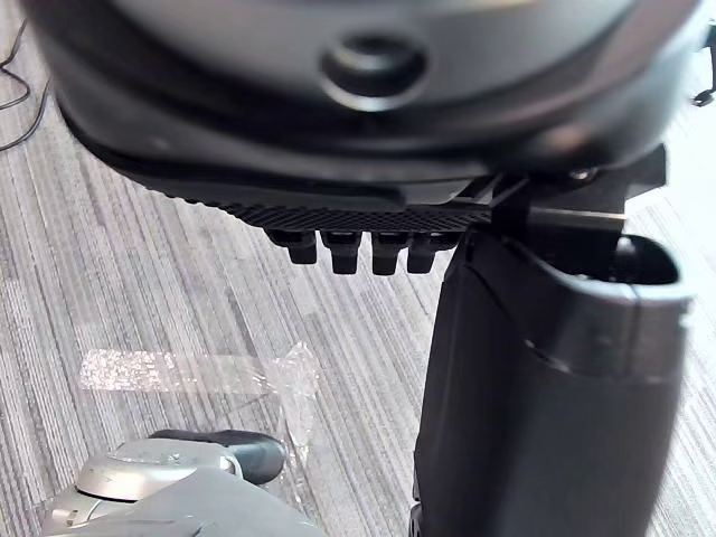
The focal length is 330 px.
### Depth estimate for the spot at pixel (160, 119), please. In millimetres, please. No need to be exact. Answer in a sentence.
The spot at pixel (160, 119) appears at a camera distance of 47 mm.

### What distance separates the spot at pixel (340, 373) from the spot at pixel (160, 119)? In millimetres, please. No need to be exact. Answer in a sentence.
The straight-line distance between the spot at pixel (340, 373) and the spot at pixel (160, 119) is 583 mm.

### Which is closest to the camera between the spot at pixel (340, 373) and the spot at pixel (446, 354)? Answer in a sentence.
Out of the spot at pixel (340, 373) and the spot at pixel (446, 354), closest to the camera is the spot at pixel (446, 354).

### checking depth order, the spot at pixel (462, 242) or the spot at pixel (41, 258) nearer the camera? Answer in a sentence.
Comparing the spot at pixel (462, 242) and the spot at pixel (41, 258), the smaller distance from the camera belongs to the spot at pixel (462, 242).

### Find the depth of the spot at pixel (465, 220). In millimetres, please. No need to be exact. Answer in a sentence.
From where the picture was taken, the spot at pixel (465, 220) is about 67 mm away.

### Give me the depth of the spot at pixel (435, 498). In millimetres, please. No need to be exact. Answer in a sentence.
The depth of the spot at pixel (435, 498) is 69 mm.

